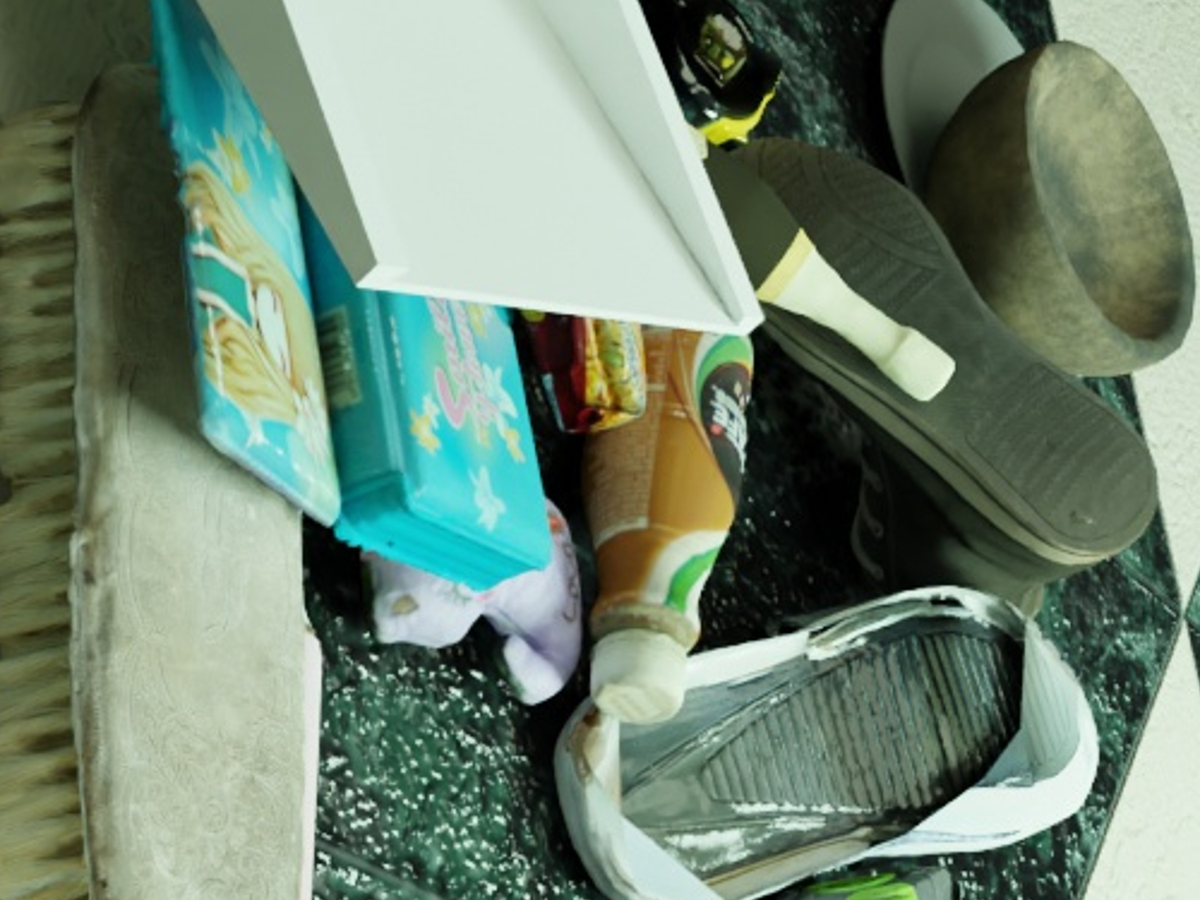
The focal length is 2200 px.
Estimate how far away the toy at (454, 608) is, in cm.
73.9
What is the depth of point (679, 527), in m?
0.766
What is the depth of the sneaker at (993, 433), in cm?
93.0
